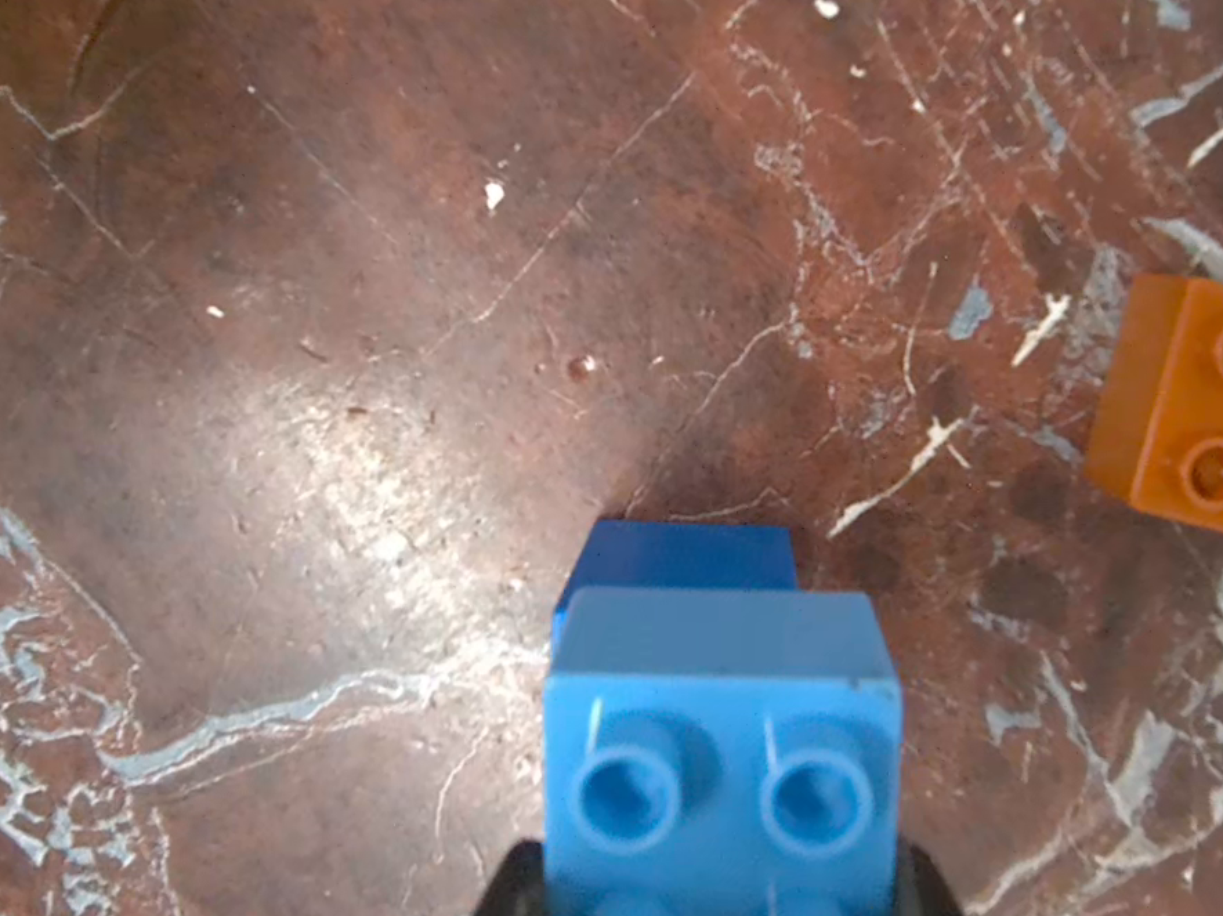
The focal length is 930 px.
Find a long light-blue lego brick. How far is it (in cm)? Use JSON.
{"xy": [727, 716], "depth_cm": 8.2}
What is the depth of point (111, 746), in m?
0.16
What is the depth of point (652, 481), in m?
0.15
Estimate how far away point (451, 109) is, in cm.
14.7
